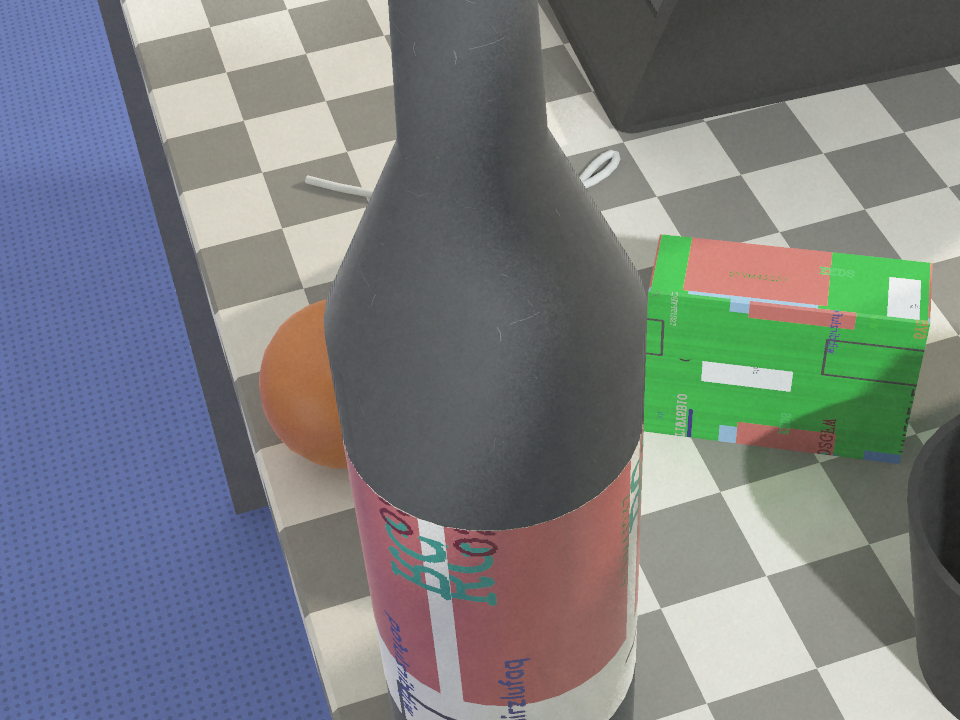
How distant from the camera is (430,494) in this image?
372 millimetres

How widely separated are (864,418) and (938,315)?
8.6 cm

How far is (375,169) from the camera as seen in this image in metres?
0.700

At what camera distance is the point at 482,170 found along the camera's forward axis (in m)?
0.326

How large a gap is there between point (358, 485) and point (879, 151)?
1.233 feet

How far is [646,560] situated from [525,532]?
181 mm

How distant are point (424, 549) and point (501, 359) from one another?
0.067 m

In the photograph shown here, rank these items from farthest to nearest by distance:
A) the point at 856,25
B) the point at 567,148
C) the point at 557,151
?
1. the point at 567,148
2. the point at 856,25
3. the point at 557,151

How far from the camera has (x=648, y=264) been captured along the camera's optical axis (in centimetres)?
65.1

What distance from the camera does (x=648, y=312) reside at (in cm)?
54.4

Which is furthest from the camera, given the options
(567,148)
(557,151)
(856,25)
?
(567,148)

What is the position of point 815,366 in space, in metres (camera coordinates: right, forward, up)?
(0.114, 0.546, -0.002)

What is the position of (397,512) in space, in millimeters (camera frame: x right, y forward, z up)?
(-20, 385, -37)

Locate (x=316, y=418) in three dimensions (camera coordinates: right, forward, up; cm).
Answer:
(-5.6, 54.9, -2.0)

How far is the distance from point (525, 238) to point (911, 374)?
0.246 metres

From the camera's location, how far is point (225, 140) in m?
0.719

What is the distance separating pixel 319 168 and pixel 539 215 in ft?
1.244

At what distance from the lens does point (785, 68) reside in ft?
2.225

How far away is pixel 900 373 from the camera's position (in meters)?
0.540

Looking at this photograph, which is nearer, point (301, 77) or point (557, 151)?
point (557, 151)

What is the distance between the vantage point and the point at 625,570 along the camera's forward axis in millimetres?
422

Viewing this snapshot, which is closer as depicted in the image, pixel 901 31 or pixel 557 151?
pixel 557 151

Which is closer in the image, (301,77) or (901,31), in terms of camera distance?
(901,31)
